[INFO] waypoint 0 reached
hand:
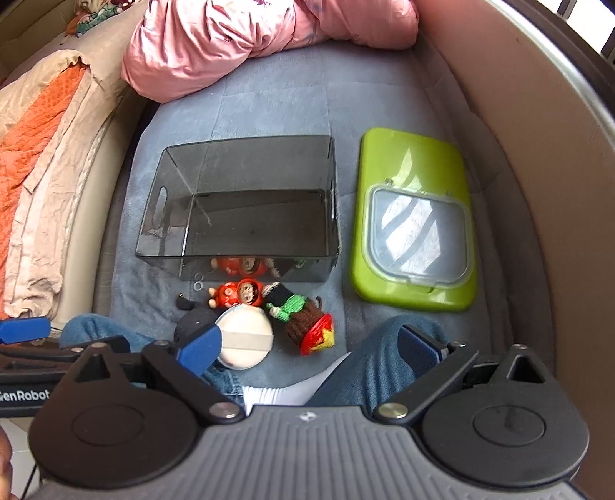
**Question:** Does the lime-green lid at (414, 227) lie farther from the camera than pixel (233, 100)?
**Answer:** nope

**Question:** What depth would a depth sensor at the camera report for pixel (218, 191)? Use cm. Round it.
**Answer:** roughly 56cm

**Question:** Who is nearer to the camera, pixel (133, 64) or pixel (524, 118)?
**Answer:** pixel (524, 118)

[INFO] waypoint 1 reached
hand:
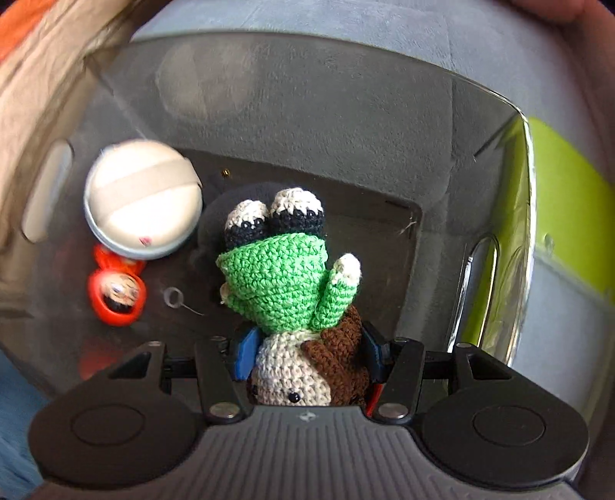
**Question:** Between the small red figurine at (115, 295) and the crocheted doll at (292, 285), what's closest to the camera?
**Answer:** the crocheted doll

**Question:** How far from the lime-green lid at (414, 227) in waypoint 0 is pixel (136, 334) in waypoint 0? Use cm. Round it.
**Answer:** roughly 51cm

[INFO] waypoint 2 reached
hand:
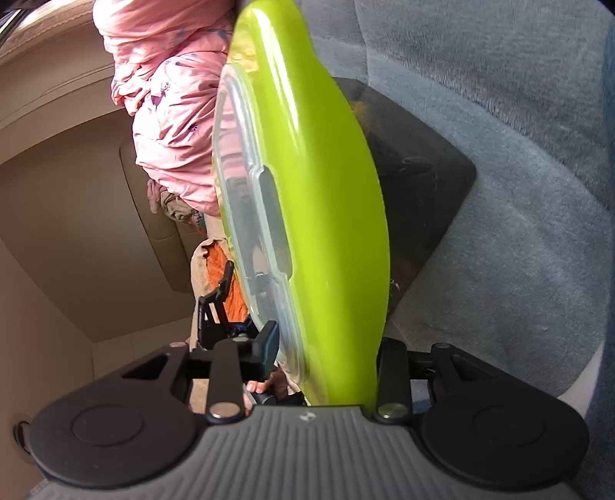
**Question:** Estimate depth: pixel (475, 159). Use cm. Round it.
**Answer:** roughly 16cm

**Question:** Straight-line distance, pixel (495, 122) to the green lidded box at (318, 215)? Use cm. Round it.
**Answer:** roughly 15cm

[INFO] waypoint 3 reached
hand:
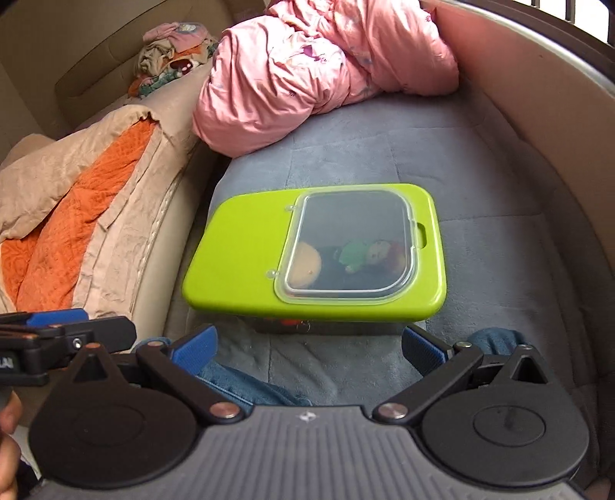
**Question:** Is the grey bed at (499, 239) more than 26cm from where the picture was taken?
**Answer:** yep

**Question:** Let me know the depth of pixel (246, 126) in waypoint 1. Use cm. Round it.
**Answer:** roughly 27cm

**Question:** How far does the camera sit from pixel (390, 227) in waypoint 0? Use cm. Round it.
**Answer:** roughly 46cm

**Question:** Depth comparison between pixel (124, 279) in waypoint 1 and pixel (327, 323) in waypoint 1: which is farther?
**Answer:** pixel (124, 279) in waypoint 1

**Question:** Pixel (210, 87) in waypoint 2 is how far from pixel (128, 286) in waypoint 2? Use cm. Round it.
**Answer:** roughly 287cm

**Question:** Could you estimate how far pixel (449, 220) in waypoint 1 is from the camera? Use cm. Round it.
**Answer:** roughly 25cm

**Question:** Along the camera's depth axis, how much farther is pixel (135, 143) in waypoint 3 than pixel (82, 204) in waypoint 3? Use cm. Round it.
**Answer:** roughly 21cm

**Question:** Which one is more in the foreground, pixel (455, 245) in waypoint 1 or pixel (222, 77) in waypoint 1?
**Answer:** pixel (455, 245) in waypoint 1

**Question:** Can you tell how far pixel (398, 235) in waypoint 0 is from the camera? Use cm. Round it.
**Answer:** roughly 46cm

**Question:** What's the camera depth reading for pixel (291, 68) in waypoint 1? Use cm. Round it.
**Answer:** roughly 29cm

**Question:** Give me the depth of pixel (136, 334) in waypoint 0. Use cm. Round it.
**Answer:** roughly 41cm

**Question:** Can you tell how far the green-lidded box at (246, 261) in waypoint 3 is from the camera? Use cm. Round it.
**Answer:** roughly 42cm

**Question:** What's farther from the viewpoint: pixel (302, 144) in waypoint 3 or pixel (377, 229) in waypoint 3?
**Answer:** pixel (302, 144) in waypoint 3

